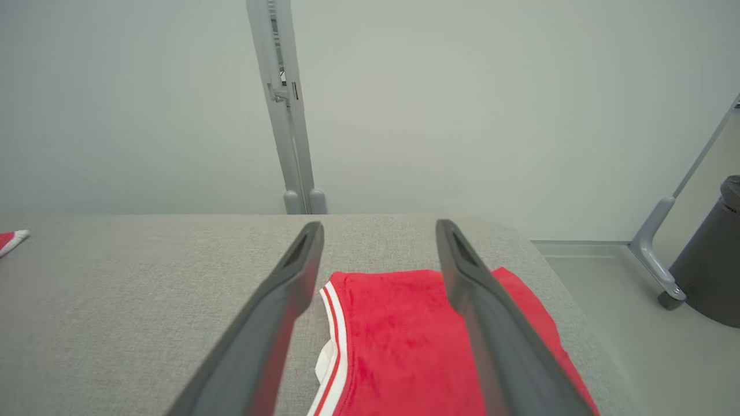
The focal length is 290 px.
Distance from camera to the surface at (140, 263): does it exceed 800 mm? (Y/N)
N.
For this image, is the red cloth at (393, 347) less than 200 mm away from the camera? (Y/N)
N.
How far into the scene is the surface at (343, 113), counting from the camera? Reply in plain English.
Along the camera's viewing axis, the surface at (343, 113) is 644 mm out.
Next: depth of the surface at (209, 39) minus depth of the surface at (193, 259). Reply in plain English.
From the camera, the surface at (209, 39) is more distant than the surface at (193, 259) by 186 mm.
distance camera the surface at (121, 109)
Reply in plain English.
Along the camera's viewing axis, the surface at (121, 109) is 634 mm out.
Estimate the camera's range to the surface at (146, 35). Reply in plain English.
The depth of the surface at (146, 35) is 550 mm.
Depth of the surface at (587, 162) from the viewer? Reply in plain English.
Seen from the camera, the surface at (587, 162) lies at a depth of 697 mm.
